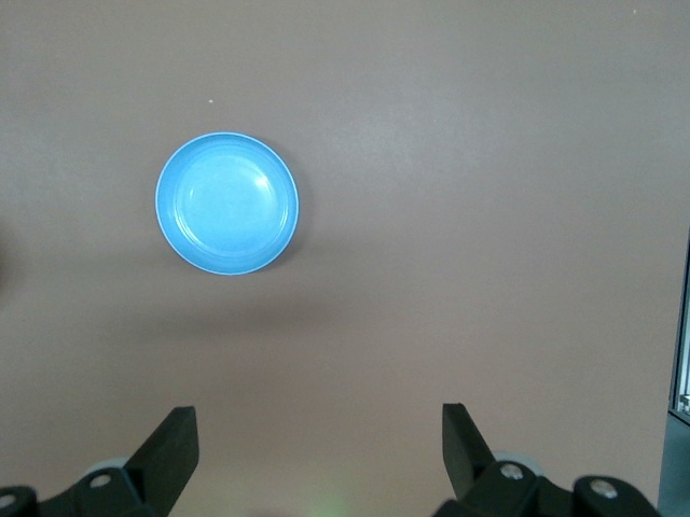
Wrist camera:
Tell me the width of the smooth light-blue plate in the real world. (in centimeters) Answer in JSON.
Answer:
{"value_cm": 19.7}
